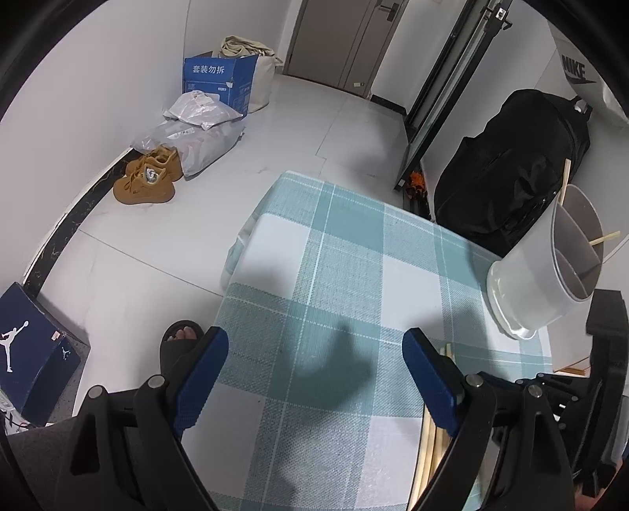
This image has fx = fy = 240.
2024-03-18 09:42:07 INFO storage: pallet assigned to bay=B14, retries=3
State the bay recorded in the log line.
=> The bay recorded is B14.
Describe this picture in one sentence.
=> A gripper with two dark blue pads is held over a table with a blue-green and white checked cloth and a tilted white container, with shoes, bags and boxes on the pale tiled floor beyond.
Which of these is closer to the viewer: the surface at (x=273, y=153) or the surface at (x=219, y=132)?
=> surface at (x=219, y=132)
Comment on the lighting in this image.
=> Bright, with soft shadows on the cloth.
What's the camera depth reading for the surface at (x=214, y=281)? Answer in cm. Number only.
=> 60.2
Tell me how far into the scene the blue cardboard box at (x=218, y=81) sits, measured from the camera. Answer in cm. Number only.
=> 76.3
